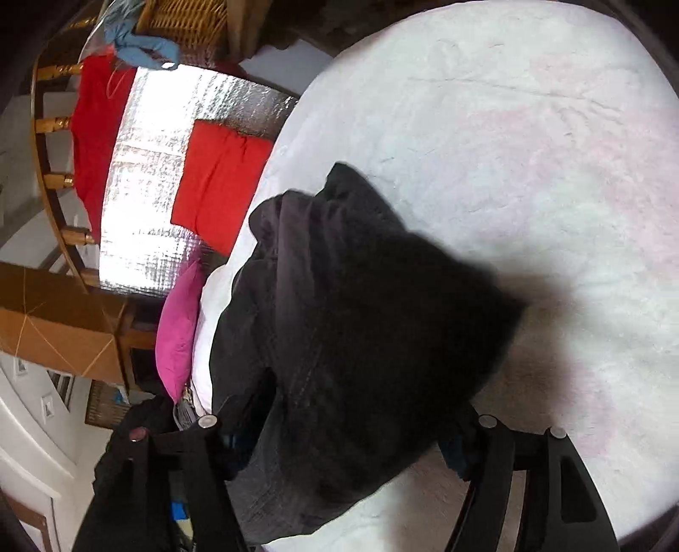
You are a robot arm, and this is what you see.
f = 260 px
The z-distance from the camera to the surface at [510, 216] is 9.5 cm.
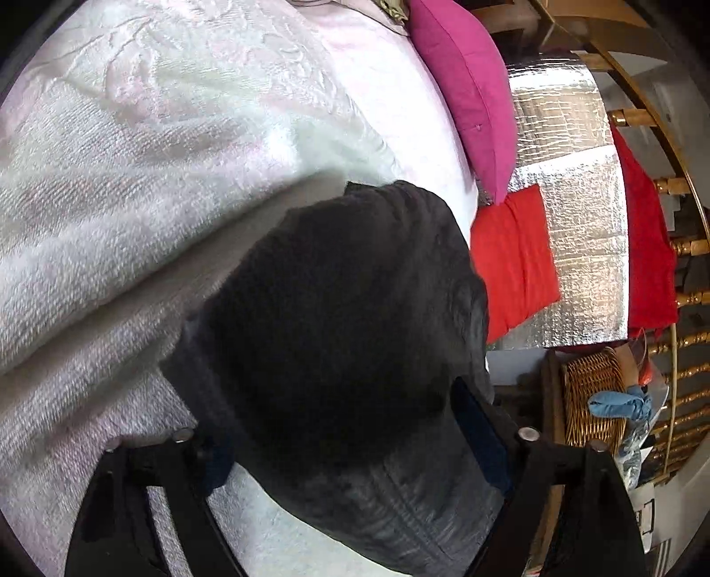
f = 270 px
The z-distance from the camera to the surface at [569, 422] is 55.8 cm.
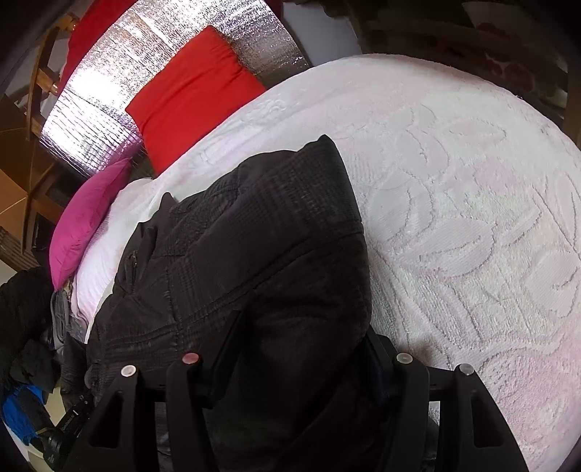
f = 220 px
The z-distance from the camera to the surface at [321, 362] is 8.7 cm.
